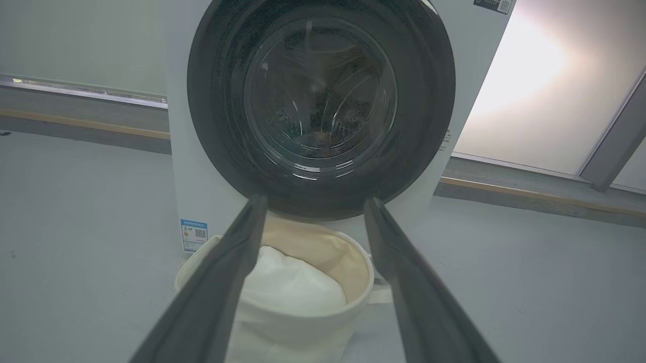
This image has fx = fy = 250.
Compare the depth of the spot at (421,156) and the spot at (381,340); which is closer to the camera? spot at (421,156)
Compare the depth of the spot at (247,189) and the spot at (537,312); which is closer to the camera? spot at (247,189)
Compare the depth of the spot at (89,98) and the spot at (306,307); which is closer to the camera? spot at (306,307)
